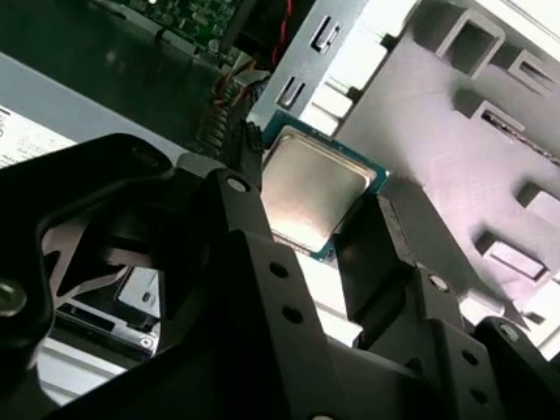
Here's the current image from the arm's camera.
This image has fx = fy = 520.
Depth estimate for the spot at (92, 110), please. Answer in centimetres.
19.1
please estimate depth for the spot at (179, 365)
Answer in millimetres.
73
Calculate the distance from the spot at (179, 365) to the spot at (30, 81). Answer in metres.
0.152
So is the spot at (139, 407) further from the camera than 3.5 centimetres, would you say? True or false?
true
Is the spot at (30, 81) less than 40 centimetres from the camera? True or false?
true
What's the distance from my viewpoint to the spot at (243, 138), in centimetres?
14.5
